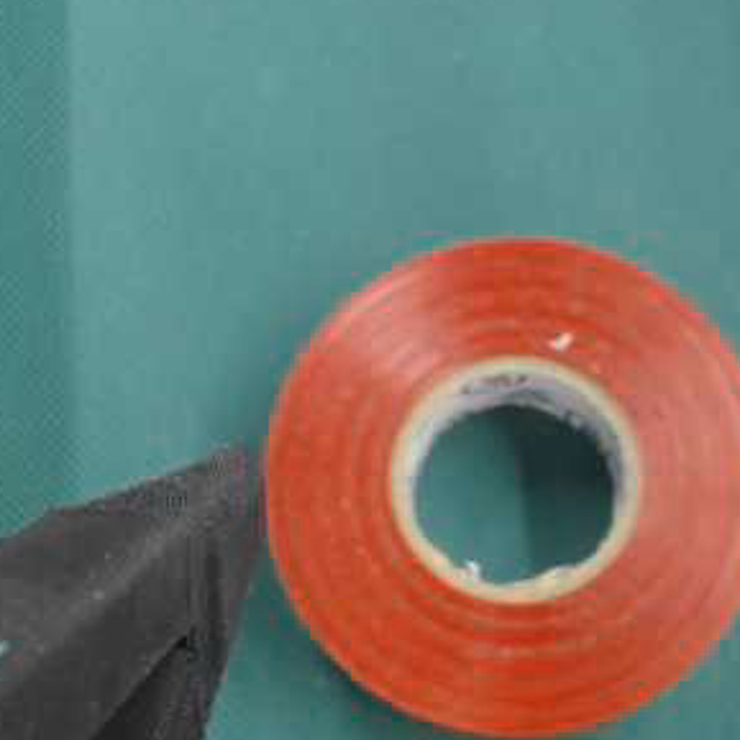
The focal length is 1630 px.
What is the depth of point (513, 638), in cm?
22.9
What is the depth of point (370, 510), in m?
0.233
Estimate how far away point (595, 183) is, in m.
0.266
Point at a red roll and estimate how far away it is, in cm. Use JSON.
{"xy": [556, 326], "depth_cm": 24.0}
